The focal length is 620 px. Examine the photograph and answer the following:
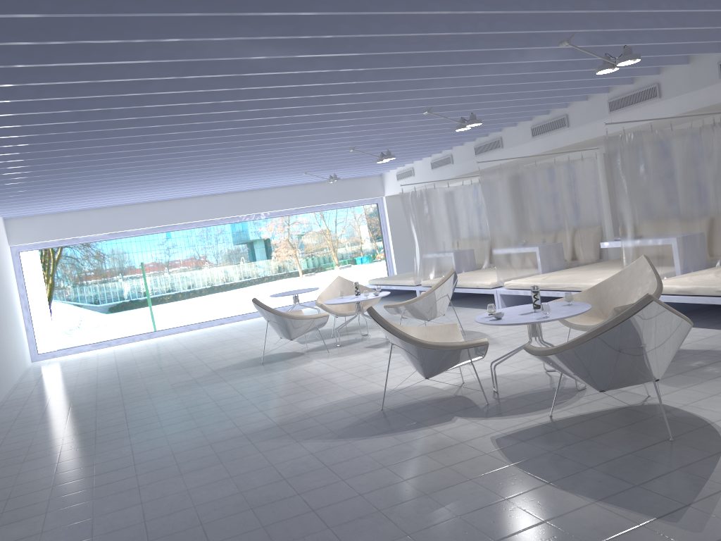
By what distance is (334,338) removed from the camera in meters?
8.15

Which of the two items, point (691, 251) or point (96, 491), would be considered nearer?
point (96, 491)

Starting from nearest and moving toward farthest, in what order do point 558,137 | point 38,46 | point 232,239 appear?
point 38,46 → point 558,137 → point 232,239

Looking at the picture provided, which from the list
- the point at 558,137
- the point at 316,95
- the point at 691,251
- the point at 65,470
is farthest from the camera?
the point at 558,137

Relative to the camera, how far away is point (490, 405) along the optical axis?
13.9ft

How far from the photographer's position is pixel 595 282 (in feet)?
21.8

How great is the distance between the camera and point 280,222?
14033 mm

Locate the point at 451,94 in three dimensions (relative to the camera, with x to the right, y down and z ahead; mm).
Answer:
(874, -1683, 5984)

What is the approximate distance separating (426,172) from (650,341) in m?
8.33

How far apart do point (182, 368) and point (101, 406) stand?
5.05 feet

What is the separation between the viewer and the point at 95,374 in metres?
8.27

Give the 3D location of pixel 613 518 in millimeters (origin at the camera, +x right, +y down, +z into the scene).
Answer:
(1014, 994, 2500)

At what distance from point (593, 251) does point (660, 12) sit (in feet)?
15.1

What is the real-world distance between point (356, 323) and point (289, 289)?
5136 mm

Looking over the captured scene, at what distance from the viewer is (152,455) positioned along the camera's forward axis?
14.1 feet

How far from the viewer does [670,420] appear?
136 inches

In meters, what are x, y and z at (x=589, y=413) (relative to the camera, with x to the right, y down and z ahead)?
(1.38, 0.86, 3.77)

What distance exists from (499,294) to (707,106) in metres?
3.17

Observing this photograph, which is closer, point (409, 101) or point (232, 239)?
point (409, 101)

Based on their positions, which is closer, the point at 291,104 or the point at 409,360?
the point at 409,360

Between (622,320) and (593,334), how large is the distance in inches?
6.4

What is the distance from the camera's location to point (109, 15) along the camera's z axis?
288 centimetres

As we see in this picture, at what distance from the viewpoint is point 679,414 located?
11.6 feet
